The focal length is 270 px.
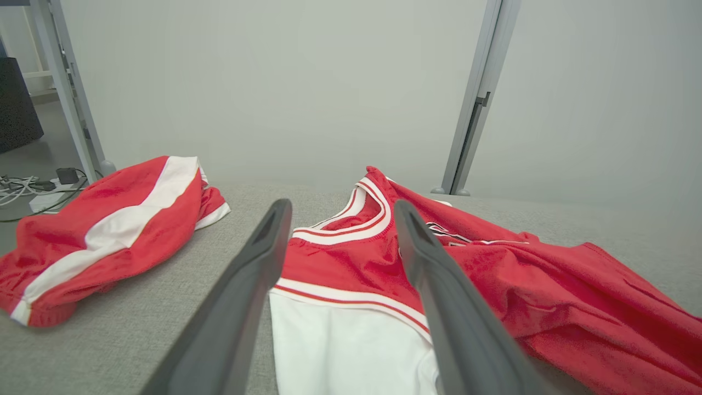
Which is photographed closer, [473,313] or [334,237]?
[473,313]

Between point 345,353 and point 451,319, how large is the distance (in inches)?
5.72

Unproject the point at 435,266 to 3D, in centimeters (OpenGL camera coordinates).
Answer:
(2.3, -2.1, -7.4)

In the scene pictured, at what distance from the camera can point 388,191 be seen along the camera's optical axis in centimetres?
36.7

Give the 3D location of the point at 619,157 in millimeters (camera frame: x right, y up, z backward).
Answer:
(700, 92, -677)

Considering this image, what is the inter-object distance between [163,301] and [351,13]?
60.8 centimetres

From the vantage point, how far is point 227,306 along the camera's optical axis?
65mm

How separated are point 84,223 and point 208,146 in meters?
0.52

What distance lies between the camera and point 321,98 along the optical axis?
25.53 inches

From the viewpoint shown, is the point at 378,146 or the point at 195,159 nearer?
the point at 195,159

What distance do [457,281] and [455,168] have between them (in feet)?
2.31

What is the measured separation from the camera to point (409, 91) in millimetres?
633

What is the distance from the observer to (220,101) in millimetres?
661

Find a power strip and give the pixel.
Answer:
(46, 201)

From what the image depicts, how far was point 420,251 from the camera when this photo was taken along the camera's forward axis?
0.08 m

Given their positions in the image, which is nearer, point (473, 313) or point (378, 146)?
point (473, 313)

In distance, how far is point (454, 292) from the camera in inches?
2.62

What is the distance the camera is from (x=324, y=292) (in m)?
0.23
